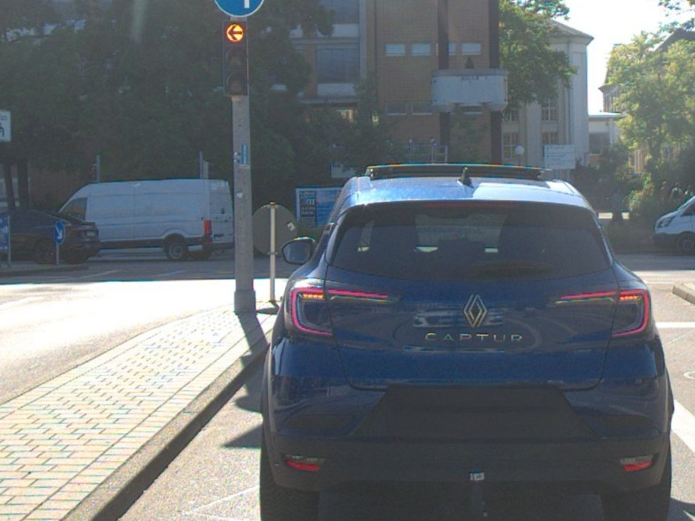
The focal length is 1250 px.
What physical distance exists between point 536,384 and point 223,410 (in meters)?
4.05

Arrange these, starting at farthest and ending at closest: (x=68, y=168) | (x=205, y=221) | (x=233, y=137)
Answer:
1. (x=233, y=137)
2. (x=68, y=168)
3. (x=205, y=221)

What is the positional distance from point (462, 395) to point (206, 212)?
35809 millimetres

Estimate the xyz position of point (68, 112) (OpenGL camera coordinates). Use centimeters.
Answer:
(-1106, 563, -5061)

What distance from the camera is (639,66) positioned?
76957 mm

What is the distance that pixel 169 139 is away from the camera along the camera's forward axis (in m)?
51.4

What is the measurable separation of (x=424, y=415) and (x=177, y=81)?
4960cm

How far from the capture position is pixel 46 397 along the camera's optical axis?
28.3 feet

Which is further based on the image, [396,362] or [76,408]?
[76,408]

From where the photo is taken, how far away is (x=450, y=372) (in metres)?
4.94

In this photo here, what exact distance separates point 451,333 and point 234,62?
5002 cm

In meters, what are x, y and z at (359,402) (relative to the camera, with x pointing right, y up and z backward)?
(0.05, -0.53, -4.99)

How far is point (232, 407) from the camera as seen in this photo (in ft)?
28.7

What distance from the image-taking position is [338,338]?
16.3 ft

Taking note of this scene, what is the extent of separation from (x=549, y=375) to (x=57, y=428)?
360 centimetres

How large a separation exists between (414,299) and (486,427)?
556 millimetres

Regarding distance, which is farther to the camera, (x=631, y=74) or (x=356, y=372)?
(x=631, y=74)

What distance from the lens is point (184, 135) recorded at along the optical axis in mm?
52145

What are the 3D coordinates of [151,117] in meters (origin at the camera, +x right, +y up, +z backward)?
(-8.06, 5.61, -52.13)

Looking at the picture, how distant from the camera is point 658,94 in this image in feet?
245

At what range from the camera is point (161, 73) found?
54.0 meters

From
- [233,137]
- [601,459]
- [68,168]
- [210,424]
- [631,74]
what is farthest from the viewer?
[631,74]

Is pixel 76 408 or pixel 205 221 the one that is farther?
pixel 205 221
